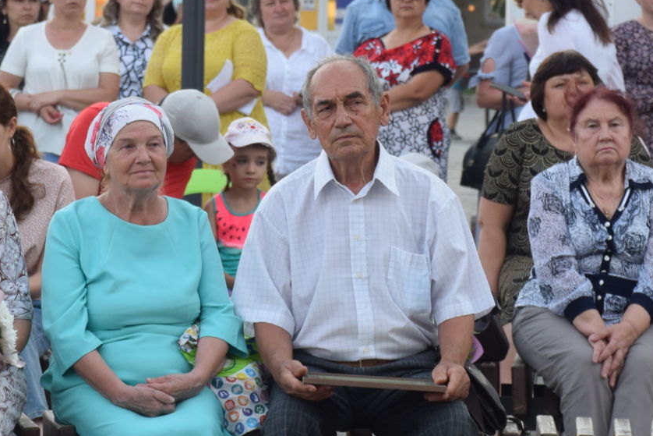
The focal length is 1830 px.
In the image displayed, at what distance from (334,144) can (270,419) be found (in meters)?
0.83

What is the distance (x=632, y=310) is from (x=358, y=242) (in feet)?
3.91

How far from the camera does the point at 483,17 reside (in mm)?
36082

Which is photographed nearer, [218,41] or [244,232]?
[244,232]

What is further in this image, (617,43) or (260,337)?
(617,43)

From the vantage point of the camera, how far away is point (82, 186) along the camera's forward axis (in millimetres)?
6864

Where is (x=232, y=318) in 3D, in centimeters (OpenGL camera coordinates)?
(-28, -30, -541)

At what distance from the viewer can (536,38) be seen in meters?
9.55

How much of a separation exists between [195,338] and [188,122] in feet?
4.75

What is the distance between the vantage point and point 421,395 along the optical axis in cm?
522

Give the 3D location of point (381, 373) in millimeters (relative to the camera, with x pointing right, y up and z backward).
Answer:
(160, -451, -5345)

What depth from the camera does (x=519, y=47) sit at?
10.7m

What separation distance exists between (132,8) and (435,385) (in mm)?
4822

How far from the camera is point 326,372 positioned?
5344mm

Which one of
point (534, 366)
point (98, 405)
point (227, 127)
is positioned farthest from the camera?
point (227, 127)

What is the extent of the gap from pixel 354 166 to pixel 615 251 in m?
1.20

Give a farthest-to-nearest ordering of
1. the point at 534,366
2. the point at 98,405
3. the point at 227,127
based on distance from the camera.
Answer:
the point at 227,127 > the point at 534,366 > the point at 98,405

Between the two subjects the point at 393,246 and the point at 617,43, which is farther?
the point at 617,43

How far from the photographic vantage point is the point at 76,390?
527cm

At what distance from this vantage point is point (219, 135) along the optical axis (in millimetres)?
6755

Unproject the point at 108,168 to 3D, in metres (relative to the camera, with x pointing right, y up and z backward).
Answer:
(-0.65, 0.15, -5.40)

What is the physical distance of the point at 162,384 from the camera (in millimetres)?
5199

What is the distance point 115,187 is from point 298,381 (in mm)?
798
